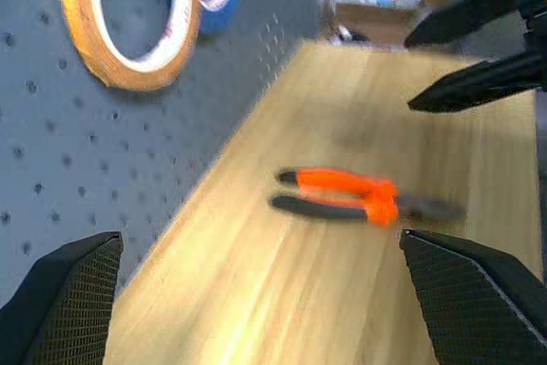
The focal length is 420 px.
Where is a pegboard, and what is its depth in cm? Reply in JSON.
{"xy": [22, 158], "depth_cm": 20.5}
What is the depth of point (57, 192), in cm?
23.2
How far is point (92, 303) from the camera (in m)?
0.084
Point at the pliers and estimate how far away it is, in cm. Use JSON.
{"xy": [381, 204], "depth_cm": 34.6}
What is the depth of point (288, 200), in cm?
36.2
